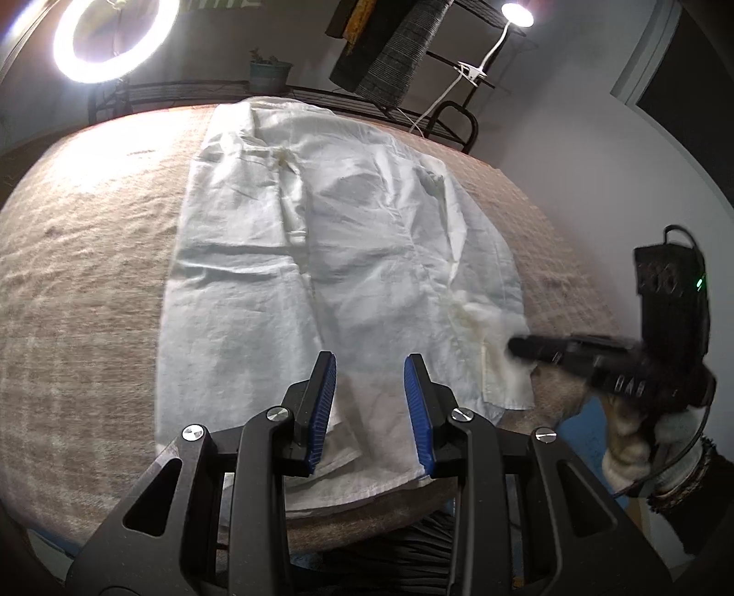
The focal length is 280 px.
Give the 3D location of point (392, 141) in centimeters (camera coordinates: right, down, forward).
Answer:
(4.3, -26.1, 43.6)

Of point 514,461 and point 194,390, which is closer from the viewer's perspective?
point 514,461

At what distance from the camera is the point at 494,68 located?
1.05 meters

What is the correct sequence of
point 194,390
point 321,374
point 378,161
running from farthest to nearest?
point 378,161
point 194,390
point 321,374

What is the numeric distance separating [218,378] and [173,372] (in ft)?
0.10

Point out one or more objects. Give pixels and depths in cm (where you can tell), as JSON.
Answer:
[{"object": "sleeve", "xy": [496, 321], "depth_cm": 26.1}, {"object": "wire rack", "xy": [192, 90]}, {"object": "white long-sleeved shirt", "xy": [320, 239], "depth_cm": 24.8}, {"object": "ring light", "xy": [107, 36]}, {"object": "clip lamp", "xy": [515, 14]}, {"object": "potted plant", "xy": [269, 74], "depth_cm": 61.6}]

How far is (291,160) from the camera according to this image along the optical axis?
293 mm

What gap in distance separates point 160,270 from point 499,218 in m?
0.53

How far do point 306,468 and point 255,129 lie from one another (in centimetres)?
39.7

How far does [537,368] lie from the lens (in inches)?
10.61

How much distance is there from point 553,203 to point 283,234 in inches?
49.72

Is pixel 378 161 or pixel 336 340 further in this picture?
pixel 378 161

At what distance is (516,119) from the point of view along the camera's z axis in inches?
41.86

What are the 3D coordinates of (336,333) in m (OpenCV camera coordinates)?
(-0.023, 0.030, 0.204)

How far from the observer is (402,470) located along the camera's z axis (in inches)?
6.01

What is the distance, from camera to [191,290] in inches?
6.67

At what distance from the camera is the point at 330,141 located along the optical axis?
0.36 meters

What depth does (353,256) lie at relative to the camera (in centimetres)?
25.6
